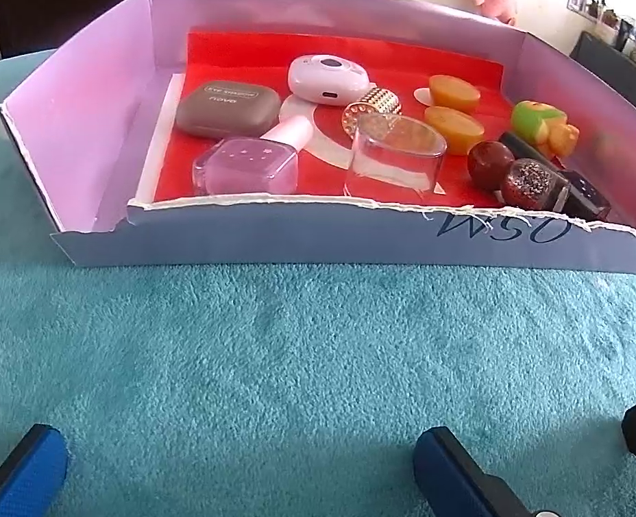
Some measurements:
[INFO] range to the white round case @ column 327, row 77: 24.0 cm
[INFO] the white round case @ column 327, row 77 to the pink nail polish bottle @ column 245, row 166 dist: 12.1 cm
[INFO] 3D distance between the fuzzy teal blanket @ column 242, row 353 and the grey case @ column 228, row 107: 13.3 cm
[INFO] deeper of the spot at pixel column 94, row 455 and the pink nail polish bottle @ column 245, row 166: the pink nail polish bottle @ column 245, row 166
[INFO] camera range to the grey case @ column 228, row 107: 20.2 cm
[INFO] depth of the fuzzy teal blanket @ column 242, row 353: 12.4 cm
